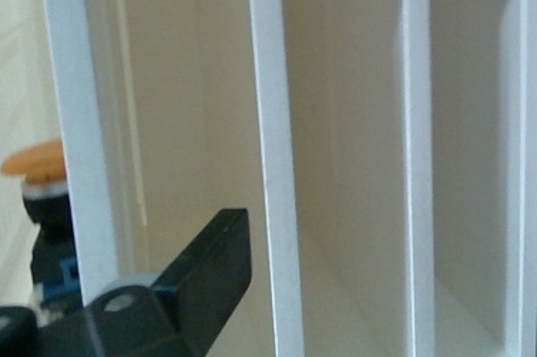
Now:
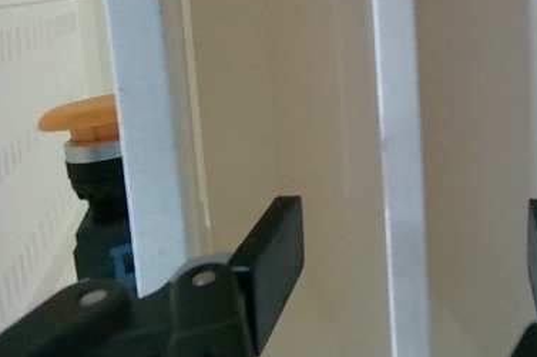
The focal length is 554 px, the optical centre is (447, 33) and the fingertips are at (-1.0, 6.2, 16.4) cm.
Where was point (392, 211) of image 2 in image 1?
[272, 231]
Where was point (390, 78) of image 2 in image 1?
[270, 138]
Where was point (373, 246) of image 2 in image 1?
[263, 253]
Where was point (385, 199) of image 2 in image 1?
[267, 223]
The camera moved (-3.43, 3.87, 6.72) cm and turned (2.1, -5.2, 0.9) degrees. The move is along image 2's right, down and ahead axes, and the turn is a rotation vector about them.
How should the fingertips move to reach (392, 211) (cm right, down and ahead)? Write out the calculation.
Same point in image 1: (272, 231)
Lens distortion: small
Corrected for the turn = (272, 231) rotated by (-2.1, 5.2, -0.9) degrees = (327, 251)
Parallax in x = 327 - 392 = -65 px
Pixels from centre = 327 - 447 = -120 px
Depth = (focal length * move right - pixels from centre * move ahead) / parallax = (554 * (-3.43) - (-120) * 6.72) / (-65) = (-1900.22 - (-806.4)) / (-65) = -1093.82 / (-65) = 16.8 cm
Right of the camera = (x - centre x) * depth / focal length = (392 - 447) * 16.8 / 554 = -1.7 cm
Down from the camera = (y - centre y) * depth / focal length = (211 - 33) * 16.8 / 554 = 5.4 cm
Offset = (right, down, depth) - fingertips = (-1.7, 5.4, 16.8) - (-1.0, 6.2, 16.4) = (-0.7, -0.8, 0.4) cm
Would the fingertips close on that exact spot? yes
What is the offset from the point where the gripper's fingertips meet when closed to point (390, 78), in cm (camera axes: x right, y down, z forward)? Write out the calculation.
Same point in image 1: (270, 138)
Lens distortion: small
Corrected for the turn = (270, 138) rotated by (-2.1, 5.2, -0.9) degrees = (325, 159)
Parallax in y = 159 - 78 = 81 px
Pixels from centre = 159 - 33 = 126 px
Depth = (focal length * move down - pixels from centre * move ahead) / parallax = (554 * 3.87 - 126 * 6.72) / 81 = (2143.98 - 846.72) / 81 = 1297.26 / 81 = 16.0 cm
Right of the camera = (x - centre x) * depth / focal length = (390 - 447) * 16.0 / 554 = -1.6 cm
Down from the camera = (y - centre y) * depth / focal length = (78 - 33) * 16.0 / 554 = 1.3 cm
Offset = (right, down, depth) - fingertips = (-1.6, 1.3, 16.0) - (-1.0, 6.2, 16.4) = (-0.6, -4.9, -0.4) cm
Would the fingertips close on that exact spot? no
